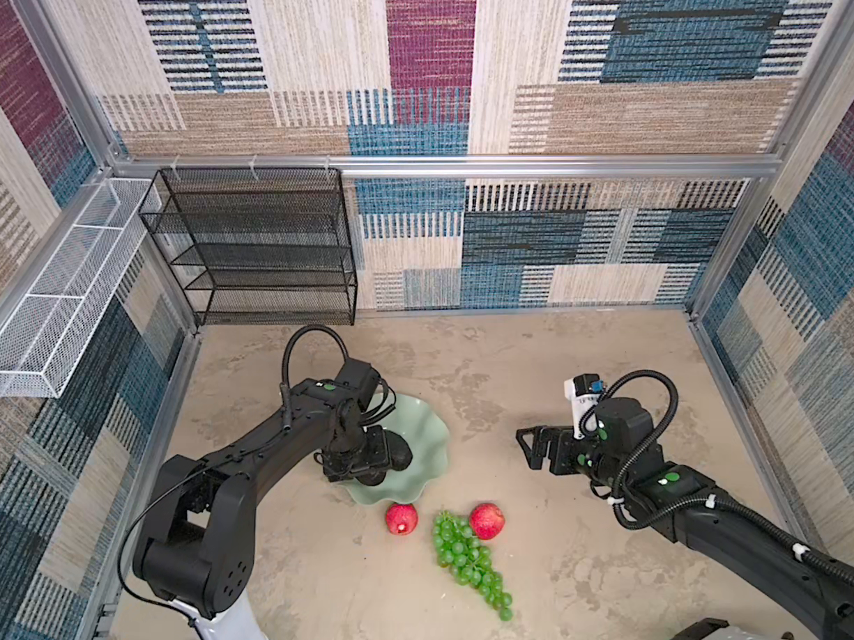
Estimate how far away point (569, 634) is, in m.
0.803
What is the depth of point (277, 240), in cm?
111.9
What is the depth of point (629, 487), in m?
0.641
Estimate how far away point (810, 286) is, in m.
0.910
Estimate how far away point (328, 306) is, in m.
1.249
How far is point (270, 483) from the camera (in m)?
0.556
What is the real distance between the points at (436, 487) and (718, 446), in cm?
54.5
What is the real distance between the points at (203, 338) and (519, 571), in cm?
85.0
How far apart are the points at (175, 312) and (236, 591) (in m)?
0.872
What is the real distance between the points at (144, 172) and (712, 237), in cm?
113.2
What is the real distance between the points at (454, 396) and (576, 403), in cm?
35.7
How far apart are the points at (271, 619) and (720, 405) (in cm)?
92.3
